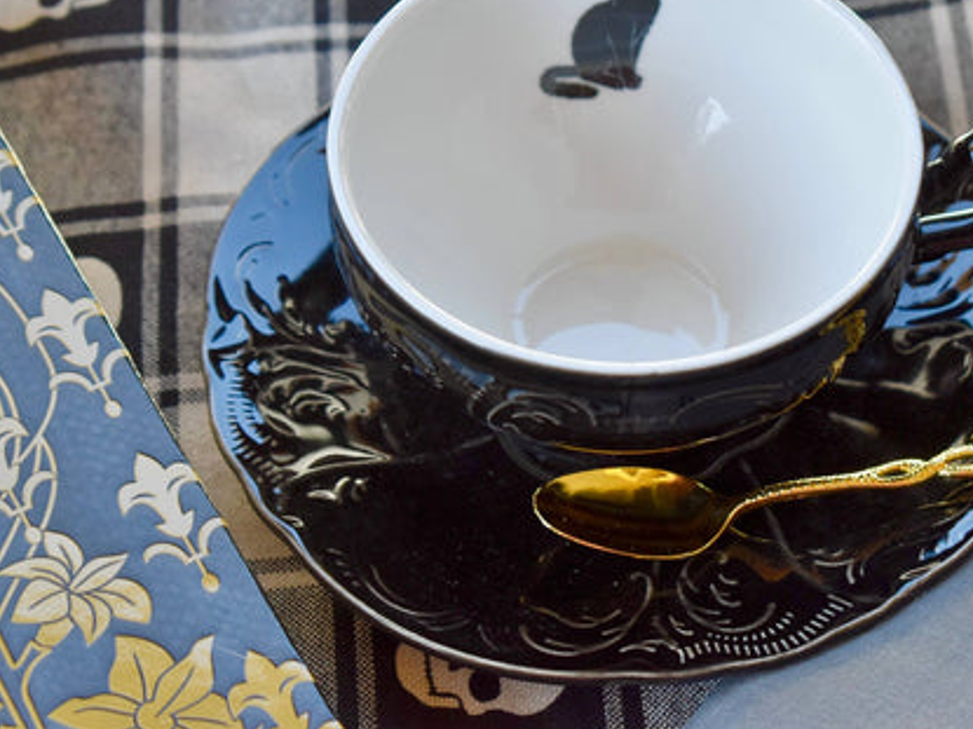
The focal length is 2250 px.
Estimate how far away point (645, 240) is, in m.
0.460
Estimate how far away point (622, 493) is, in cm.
39.4
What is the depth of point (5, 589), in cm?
35.4
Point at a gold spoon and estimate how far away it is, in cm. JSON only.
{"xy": [706, 512], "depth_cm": 39.4}
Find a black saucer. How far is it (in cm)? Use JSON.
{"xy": [472, 495], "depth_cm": 39.9}
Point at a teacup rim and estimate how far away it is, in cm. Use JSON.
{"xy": [631, 369], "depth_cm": 36.0}
